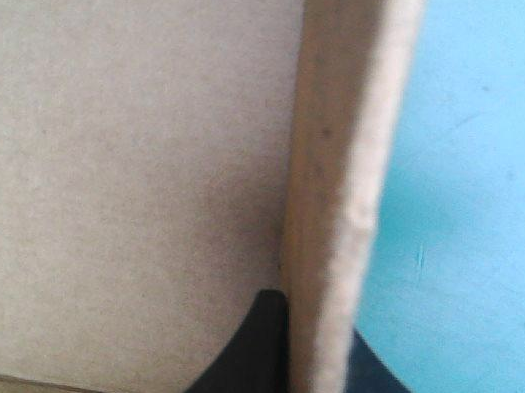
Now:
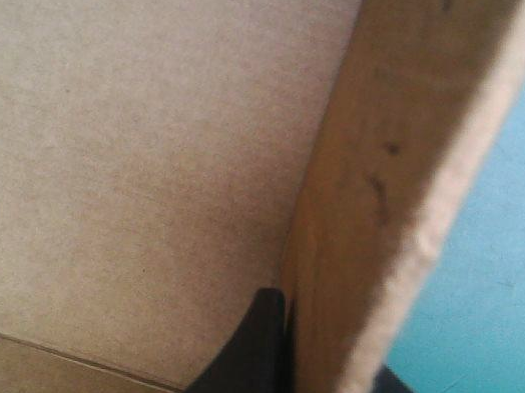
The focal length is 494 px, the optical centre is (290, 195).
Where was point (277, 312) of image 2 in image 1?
on the gripper
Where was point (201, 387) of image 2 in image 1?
on the gripper
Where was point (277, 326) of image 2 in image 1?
on the gripper
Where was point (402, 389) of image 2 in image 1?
on the gripper
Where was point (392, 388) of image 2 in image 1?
on the gripper
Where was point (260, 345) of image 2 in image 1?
on the gripper
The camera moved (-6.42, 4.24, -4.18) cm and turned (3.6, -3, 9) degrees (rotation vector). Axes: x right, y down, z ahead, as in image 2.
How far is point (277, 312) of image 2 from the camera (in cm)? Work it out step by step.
Same point in image 1: it moves with the camera, so can't triangulate
Estimated depth ≈ 10.5 cm
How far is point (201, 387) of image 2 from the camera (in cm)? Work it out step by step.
Same point in image 1: it moves with the camera, so can't triangulate
Estimated depth ≈ 7.7 cm
